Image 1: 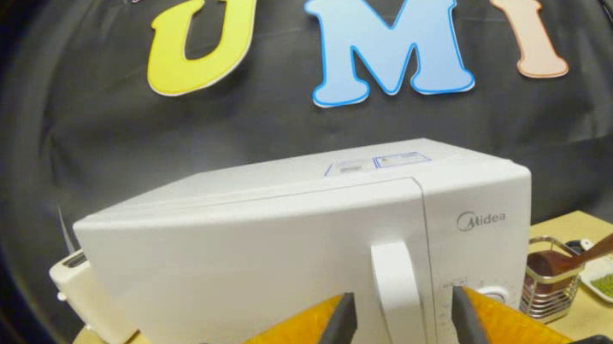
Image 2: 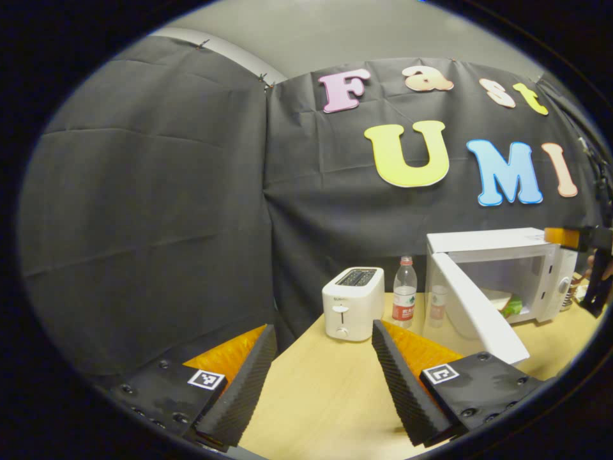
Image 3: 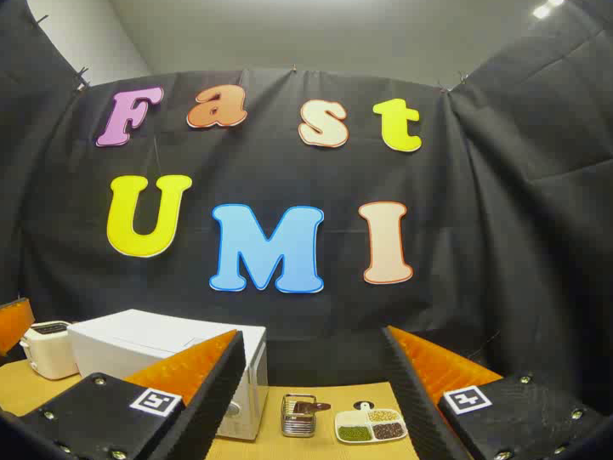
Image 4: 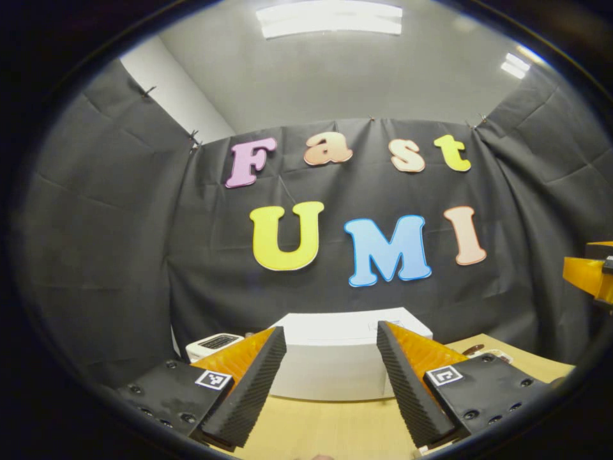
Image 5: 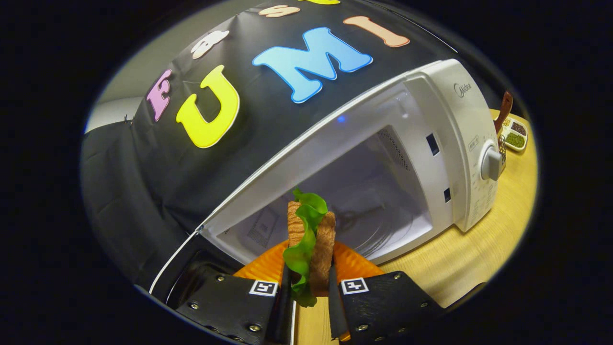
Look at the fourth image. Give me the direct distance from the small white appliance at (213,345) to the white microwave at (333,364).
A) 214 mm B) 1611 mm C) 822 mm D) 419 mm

D

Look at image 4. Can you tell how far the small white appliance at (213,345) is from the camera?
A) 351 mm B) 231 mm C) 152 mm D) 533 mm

D

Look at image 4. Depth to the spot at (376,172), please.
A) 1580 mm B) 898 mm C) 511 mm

B

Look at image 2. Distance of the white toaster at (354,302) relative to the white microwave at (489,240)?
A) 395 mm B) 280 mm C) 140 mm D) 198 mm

A

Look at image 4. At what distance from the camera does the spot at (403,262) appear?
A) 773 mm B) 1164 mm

A

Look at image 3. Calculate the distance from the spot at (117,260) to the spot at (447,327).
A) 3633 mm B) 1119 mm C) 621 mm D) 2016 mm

B

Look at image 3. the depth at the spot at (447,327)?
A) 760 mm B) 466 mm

A

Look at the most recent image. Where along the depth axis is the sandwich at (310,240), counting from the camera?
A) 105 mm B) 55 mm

A

